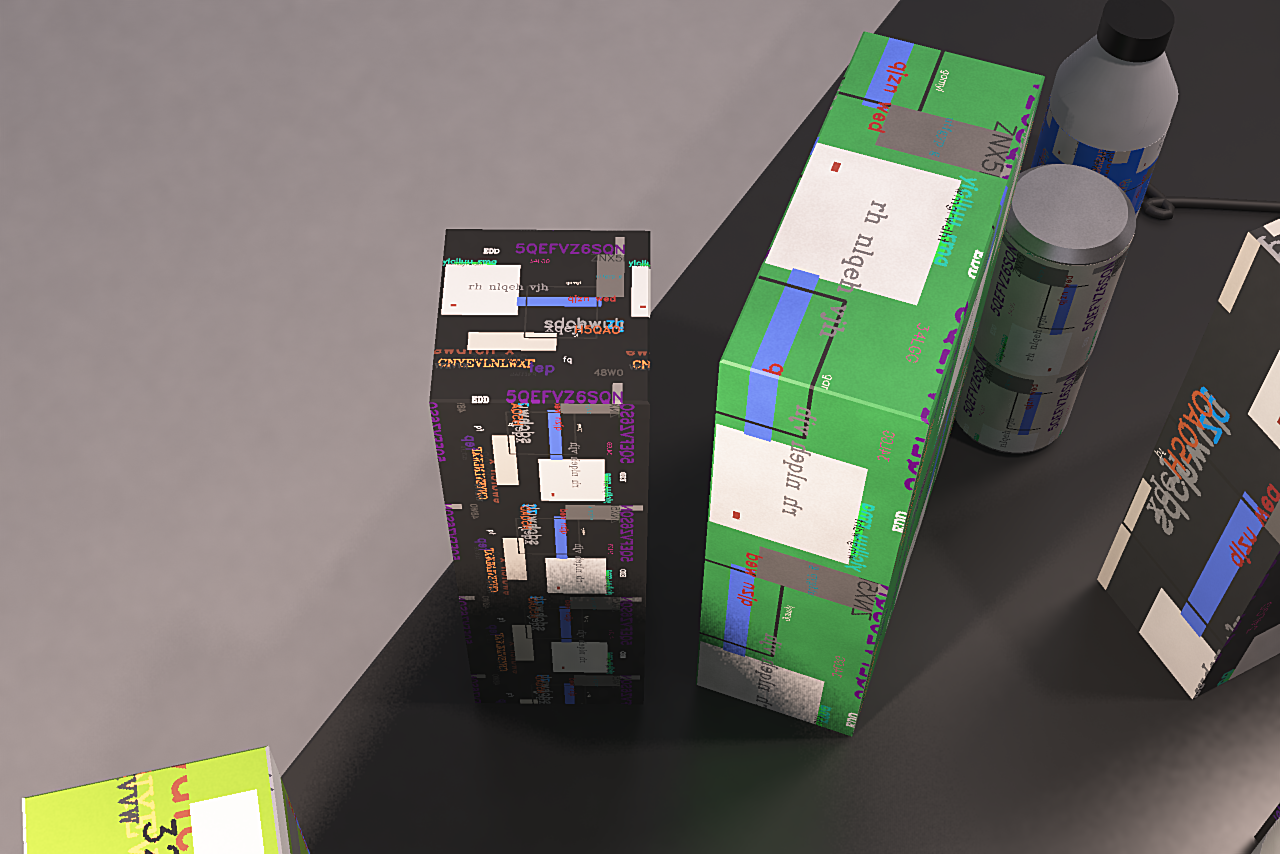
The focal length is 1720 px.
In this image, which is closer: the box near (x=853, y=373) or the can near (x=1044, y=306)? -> box
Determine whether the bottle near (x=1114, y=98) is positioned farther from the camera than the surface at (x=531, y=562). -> Yes.
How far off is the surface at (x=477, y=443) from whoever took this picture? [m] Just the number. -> 0.541
